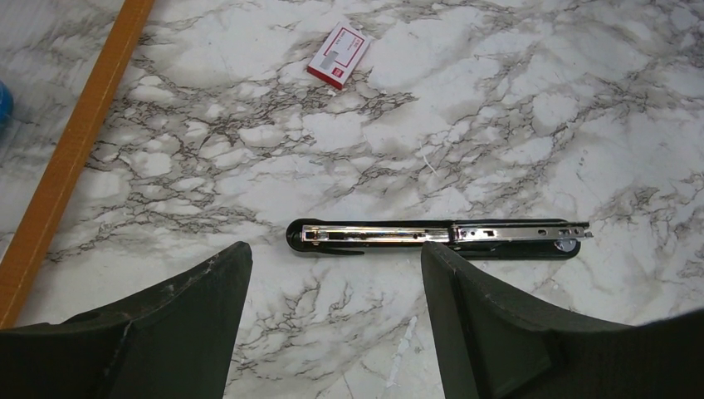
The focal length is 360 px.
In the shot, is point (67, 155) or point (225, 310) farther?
point (67, 155)

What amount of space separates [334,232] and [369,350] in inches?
3.96

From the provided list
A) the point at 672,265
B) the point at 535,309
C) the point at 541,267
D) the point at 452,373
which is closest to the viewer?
the point at 535,309

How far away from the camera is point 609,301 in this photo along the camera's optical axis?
0.357m

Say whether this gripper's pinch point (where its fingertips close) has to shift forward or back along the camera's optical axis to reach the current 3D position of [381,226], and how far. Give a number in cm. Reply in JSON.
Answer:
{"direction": "forward", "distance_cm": 15.0}

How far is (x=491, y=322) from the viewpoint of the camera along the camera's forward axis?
79 millimetres

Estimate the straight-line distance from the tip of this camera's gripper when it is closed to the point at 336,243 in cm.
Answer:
13.8

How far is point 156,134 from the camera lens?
30.6cm

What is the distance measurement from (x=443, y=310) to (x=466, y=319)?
0.023m

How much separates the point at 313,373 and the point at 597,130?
0.415 meters

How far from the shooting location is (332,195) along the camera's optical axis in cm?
32.5

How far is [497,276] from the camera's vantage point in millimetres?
337

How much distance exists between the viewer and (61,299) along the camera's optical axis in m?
0.255

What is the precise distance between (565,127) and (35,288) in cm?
52.1

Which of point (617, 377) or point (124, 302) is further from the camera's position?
point (124, 302)

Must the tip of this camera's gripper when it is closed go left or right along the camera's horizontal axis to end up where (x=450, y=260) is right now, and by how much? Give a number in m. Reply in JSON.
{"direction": "right", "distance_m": 0.038}

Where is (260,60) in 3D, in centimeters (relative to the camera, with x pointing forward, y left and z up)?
(35.0, 9.3, 14.0)

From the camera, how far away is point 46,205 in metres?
0.250

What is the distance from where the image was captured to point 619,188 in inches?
15.94

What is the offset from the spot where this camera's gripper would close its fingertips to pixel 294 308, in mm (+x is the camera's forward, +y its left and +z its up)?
(139, 42, -66)

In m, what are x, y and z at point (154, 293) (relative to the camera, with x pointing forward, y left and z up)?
(0.089, 0.050, -0.023)

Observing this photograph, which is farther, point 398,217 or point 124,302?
point 398,217

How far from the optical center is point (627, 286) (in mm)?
366

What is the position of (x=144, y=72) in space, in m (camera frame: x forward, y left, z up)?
(0.320, 0.189, 0.118)

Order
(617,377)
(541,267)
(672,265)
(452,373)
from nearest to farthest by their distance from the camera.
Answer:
(617,377) < (452,373) < (541,267) < (672,265)

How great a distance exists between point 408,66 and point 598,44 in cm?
28.7

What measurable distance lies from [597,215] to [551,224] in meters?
0.096
